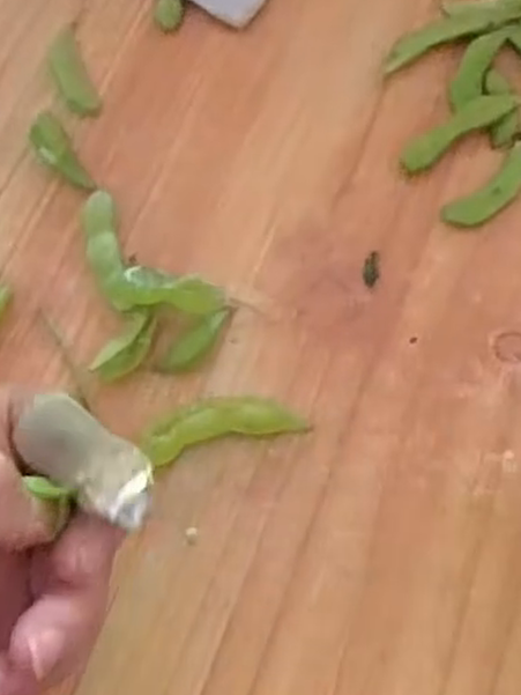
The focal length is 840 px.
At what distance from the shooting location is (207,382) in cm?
30.3

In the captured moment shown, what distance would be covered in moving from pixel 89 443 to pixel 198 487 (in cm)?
6.3

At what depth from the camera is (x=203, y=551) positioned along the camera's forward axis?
0.286 metres

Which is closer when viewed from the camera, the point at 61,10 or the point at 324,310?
the point at 324,310

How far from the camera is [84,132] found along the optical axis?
330 millimetres

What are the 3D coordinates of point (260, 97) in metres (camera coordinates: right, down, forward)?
(0.000, -0.102, 0.339)

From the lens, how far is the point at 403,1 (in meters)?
0.349

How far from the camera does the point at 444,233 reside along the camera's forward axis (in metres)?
0.318

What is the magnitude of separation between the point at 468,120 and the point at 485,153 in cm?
1.7

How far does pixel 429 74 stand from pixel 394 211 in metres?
0.063

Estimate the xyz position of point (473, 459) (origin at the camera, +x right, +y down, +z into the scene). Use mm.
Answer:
(73, 38, 293)

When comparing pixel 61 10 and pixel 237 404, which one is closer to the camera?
pixel 237 404

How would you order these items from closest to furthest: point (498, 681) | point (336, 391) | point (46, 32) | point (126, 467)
point (126, 467) → point (498, 681) → point (336, 391) → point (46, 32)

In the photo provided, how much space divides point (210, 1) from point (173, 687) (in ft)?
0.859

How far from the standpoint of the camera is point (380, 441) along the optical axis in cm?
29.5

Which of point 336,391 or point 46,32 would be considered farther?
point 46,32

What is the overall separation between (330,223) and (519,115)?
0.086 m

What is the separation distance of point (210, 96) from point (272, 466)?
153 mm

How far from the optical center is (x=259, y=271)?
0.314 metres

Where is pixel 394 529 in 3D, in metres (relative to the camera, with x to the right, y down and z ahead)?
(0.045, 0.060, 0.287)

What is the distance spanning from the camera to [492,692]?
0.271 m

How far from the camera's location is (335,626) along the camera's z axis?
0.278 meters

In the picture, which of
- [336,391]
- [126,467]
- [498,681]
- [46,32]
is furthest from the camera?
[46,32]
